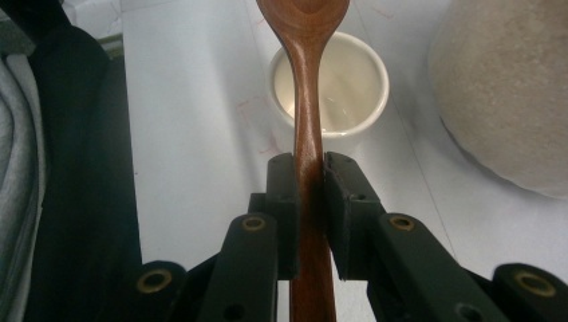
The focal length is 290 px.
<question>Judging by depth only, is the brown wooden spoon located at x=306, y=81 nearer to the viewer than the cup located at x=348, y=86? True or false?</question>
<answer>True.</answer>
<question>how far the cup located at x=348, y=86 from point x=450, y=57
No need to be exact. Write numbers in words.</question>
<answer>Sixty-three millimetres.</answer>
<question>Which is closer to where the photo was taken from, point x=489, y=73 or point x=121, y=103?</question>
<answer>Point x=489, y=73.</answer>
<question>Could you check if point x=38, y=243 is closer to the camera than 400 millimetres? True or false?</question>
<answer>True.</answer>
<question>Is point x=551, y=199 further away from the camera than point x=324, y=136? True or false?</question>
<answer>True.</answer>
